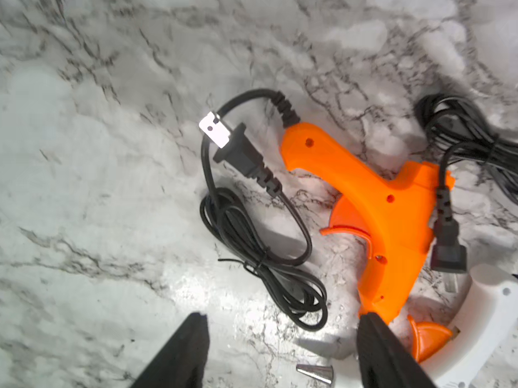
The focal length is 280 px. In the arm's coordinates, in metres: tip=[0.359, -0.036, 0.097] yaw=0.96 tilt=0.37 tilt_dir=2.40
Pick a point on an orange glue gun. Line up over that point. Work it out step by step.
Orange glue gun: at (384, 206)
Spot straight below the gripper: (270, 233)
Error right in the image ~ 0.067 m
Error up in the image ~ 0.021 m
Image right, in the arm's axes = (cos(yaw), sin(yaw)) = (cos(0.96), sin(0.96)) = (0.574, 0.819)
Image up, in the arm's axes = (-sin(yaw), cos(yaw)) = (-0.819, 0.574)
Move = error right * image right + error up * image up = 0.067 * (0.574, 0.819) + 0.021 * (-0.819, 0.574) = (0.021, 0.067) m
Goal = tip + move = (0.359, -0.036) + (0.021, 0.067) = (0.380, 0.031) m
Distance to move = sqrt(0.021**2 + 0.067**2) = 0.070 m
Lined up before the move (within 0.02 m)? 0.070 >= 0.02, so no
